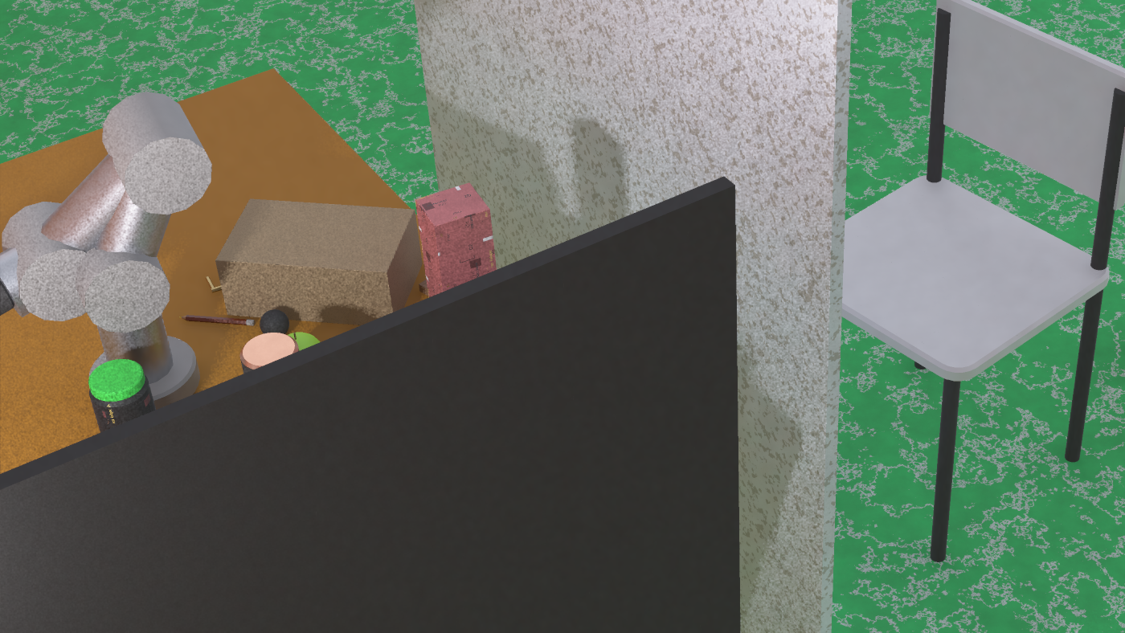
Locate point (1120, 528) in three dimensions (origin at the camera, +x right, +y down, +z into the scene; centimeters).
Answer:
(101.9, 38.8, 346.6)

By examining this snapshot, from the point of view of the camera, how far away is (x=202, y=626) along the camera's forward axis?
1.86m

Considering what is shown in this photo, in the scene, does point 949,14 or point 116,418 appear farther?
point 949,14

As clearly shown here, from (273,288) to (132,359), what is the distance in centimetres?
23.4

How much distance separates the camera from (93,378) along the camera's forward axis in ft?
7.67

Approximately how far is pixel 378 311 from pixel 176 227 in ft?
1.36

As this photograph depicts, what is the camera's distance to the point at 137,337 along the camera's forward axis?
2423mm

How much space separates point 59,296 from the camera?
238.2 centimetres

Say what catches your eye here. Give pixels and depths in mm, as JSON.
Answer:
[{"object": "ball", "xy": [274, 322], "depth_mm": 2558}, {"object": "box", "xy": [455, 238], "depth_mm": 2463}]

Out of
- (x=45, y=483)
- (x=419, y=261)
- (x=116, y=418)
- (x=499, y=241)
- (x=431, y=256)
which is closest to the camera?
(x=45, y=483)

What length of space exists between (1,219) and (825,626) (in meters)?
1.37

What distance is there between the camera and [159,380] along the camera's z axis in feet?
8.12

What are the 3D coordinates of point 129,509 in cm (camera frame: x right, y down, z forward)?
(-39.5, 17.6, 173.2)

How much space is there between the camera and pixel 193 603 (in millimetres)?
1835

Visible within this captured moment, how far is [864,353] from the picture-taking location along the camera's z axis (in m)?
3.90

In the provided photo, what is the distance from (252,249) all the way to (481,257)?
0.33 meters

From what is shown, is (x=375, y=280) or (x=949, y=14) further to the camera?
(x=949, y=14)

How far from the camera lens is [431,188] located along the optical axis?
4469 millimetres
